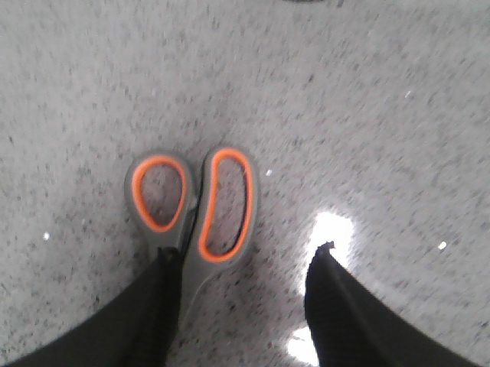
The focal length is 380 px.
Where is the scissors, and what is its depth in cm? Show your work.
Location: (186, 233)
Opposite edges: (149, 246), (257, 200)
Apparent size = sqrt((257 - 149)**2 + (246 - 200)**2) = 117 px
Physical size ~ 6.5 cm
Depth = focal length * physical size / apparent size = 380 * 6.5 / 117 = 21.1 cm
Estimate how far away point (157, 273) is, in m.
0.094
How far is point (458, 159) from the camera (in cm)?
23.1
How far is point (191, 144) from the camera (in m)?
0.233
